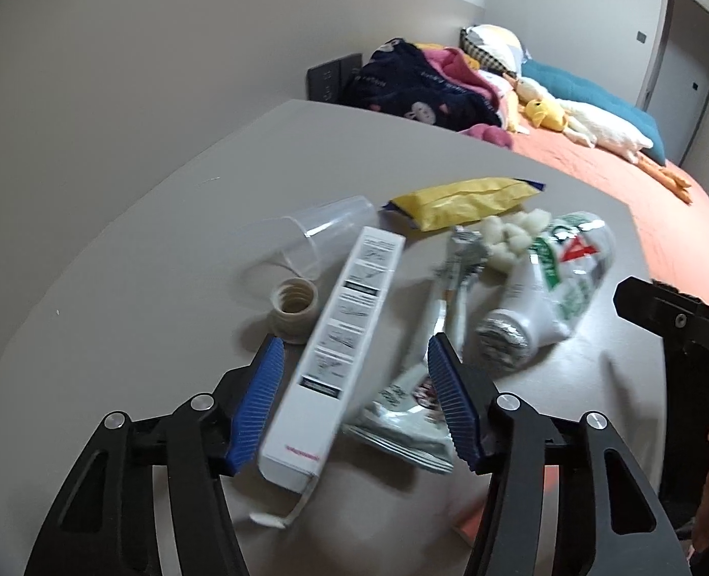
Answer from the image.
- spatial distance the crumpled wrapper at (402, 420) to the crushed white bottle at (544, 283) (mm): 108
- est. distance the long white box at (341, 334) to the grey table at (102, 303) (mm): 190
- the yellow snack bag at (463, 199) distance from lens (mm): 228
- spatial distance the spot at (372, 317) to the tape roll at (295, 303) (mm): 44
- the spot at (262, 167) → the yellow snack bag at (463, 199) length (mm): 190
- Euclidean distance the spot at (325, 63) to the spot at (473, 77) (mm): 263
